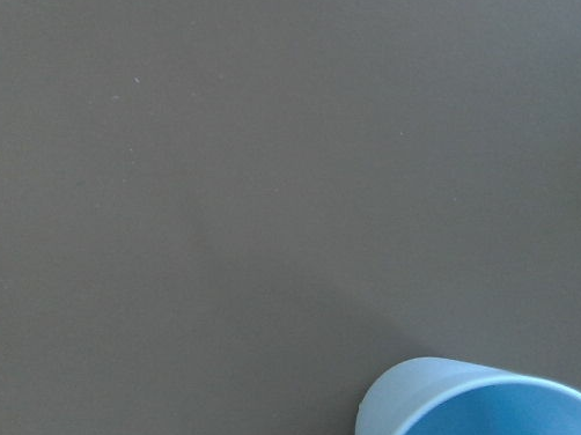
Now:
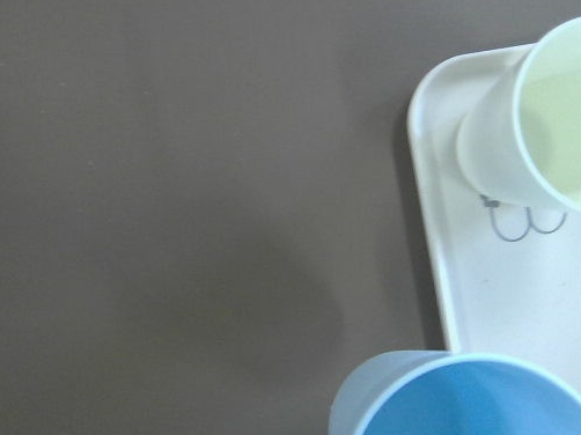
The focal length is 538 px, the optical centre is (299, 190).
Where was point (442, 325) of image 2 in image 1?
out of view
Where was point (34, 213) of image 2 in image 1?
[503, 15]
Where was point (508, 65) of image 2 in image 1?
out of view
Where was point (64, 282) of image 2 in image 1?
[549, 88]
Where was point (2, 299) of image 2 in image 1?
[485, 110]
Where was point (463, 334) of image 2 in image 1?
out of view
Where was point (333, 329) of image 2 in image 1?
out of view
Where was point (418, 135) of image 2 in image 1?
out of view
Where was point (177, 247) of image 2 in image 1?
out of view
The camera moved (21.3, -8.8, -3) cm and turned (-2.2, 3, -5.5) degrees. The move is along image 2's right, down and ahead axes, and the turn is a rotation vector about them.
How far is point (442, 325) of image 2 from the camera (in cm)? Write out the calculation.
In image 1: out of view, so can't triangulate
Depth by eye ≈ 27.1 cm
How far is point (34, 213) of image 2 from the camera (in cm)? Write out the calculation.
In image 1: (503, 15)
Lens distortion: small
With the camera's turn undone = (503, 15) rotated by (2.2, -3, 5.5) degrees = (490, 14)
Parallax in x = 490 - 34 = 456 px
Pixels from centre = 490 - 299 = 191 px
Depth = (focal length * move right - pixels from centre * move ahead) / parallax = (538 * 21.3 - 191 * (-3)) / 456 = (11459.4 - (-573)) / 456 = 12032.4 / 456 = 26.4 cm
